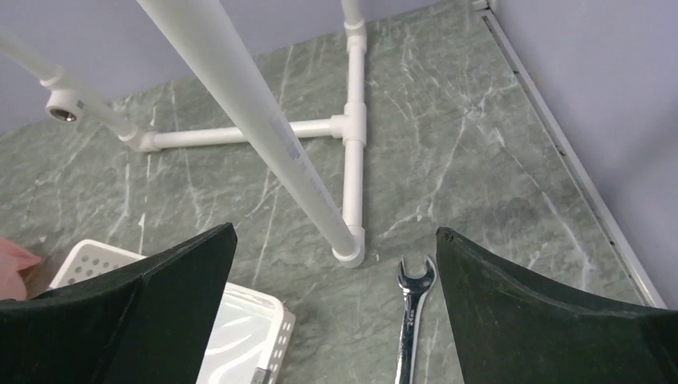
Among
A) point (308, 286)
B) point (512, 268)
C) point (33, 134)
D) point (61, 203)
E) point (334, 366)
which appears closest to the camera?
point (512, 268)

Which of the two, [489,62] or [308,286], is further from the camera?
[489,62]

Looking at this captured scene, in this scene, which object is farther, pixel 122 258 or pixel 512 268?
pixel 122 258

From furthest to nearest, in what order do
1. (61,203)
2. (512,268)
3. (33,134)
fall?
(33,134)
(61,203)
(512,268)

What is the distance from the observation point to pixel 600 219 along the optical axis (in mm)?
410

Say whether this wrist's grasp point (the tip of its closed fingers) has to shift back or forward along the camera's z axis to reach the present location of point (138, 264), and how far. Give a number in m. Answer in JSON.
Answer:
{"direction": "back", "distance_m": 0.052}

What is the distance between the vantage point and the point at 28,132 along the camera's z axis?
0.678m

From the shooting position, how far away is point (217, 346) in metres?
0.416

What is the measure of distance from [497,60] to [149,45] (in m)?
0.583

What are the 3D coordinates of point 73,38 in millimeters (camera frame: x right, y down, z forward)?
(-446, -248, 562)

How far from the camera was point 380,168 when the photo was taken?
1.615 ft

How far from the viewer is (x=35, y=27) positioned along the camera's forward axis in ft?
1.768

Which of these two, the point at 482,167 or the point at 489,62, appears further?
the point at 489,62

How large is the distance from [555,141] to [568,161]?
0.033 m

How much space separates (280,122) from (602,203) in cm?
41.8

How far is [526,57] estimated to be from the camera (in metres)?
0.561

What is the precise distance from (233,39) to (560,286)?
0.475 ft

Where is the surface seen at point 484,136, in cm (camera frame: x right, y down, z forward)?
(19.4, -7.5, 48.4)

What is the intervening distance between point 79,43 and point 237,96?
601 mm

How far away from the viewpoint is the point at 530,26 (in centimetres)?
52.9

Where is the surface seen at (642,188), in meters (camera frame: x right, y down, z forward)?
(0.335, -0.002, 0.387)

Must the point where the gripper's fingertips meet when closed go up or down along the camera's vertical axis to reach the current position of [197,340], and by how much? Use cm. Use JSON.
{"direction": "down", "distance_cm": 3.2}

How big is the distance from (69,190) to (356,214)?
510 mm

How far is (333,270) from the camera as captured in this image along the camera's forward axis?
44.0cm

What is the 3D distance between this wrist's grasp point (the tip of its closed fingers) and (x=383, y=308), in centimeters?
29.1

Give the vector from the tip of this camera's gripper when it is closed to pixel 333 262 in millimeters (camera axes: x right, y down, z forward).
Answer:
(-10, 74, 296)

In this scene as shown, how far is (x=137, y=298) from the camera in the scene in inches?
3.25
